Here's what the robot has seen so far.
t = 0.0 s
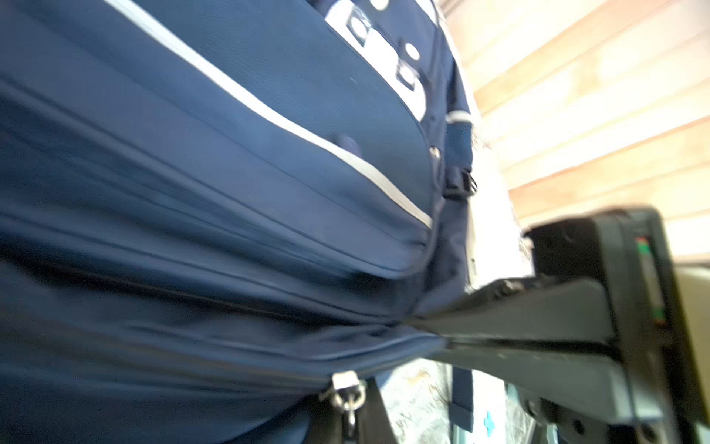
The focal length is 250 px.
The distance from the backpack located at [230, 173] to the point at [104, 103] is 33mm.
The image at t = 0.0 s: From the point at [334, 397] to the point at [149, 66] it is 107mm.
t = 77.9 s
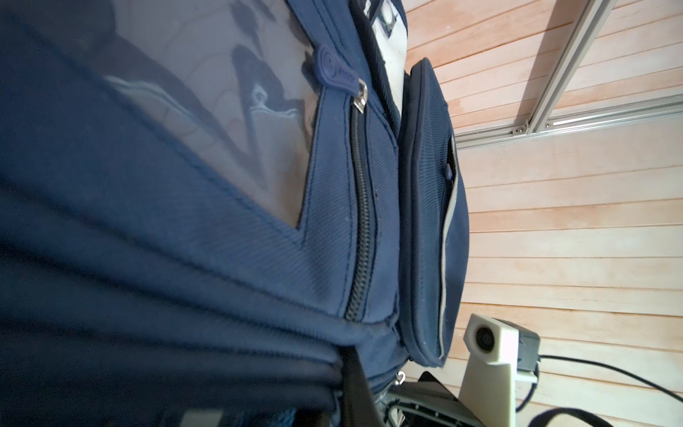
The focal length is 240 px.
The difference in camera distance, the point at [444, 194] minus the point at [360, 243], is 85mm.
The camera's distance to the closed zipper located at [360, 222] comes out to 87mm.
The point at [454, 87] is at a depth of 574mm.
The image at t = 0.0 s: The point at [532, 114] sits 556mm from the camera.
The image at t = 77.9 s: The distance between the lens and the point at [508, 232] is 667mm.
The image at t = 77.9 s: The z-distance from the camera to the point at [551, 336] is 587mm.
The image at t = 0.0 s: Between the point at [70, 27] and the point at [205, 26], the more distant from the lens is the point at [205, 26].
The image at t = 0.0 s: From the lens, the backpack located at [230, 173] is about 81mm away.
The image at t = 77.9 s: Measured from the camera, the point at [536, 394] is 576mm away.
